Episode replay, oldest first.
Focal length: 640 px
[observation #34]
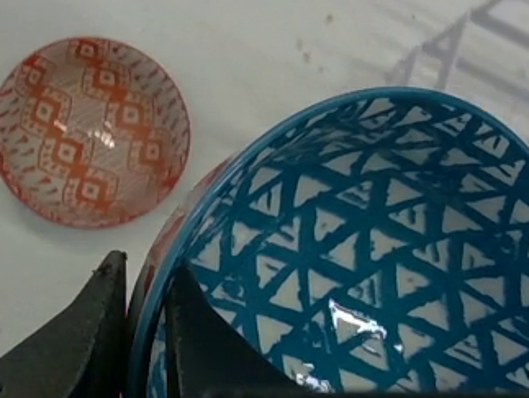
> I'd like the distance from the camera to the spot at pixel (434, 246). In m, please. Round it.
0.18 meters
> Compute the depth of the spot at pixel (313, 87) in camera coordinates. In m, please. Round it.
0.48 meters
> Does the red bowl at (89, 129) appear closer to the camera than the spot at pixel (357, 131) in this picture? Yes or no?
No
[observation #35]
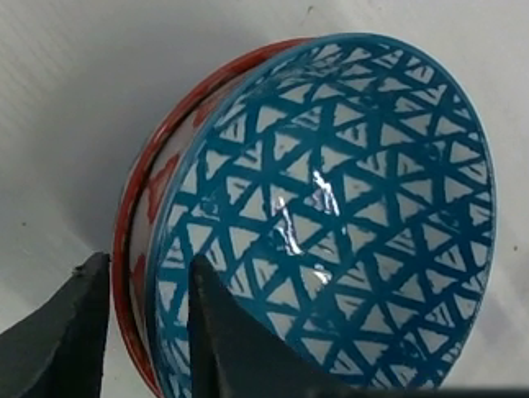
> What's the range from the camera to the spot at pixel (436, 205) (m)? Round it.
0.21 meters
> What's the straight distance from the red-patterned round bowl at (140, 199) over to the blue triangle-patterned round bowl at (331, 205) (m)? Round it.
0.08 meters
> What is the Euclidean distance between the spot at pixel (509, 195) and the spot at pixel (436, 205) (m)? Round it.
0.11 meters
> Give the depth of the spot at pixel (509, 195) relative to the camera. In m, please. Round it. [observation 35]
0.30 meters
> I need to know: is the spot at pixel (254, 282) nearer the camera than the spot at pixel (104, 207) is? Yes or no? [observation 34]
Yes
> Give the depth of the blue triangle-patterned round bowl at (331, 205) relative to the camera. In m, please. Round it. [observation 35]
0.22 meters
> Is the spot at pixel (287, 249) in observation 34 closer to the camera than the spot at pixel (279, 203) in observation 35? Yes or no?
Yes
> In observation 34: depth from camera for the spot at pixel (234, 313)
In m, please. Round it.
0.17 meters
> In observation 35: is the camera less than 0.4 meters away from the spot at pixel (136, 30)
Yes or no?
Yes
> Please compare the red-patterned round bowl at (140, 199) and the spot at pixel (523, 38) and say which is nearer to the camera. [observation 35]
The red-patterned round bowl at (140, 199)
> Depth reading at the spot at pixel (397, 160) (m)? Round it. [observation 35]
0.21 meters
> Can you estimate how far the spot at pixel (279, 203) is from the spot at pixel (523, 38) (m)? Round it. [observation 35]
0.15 meters
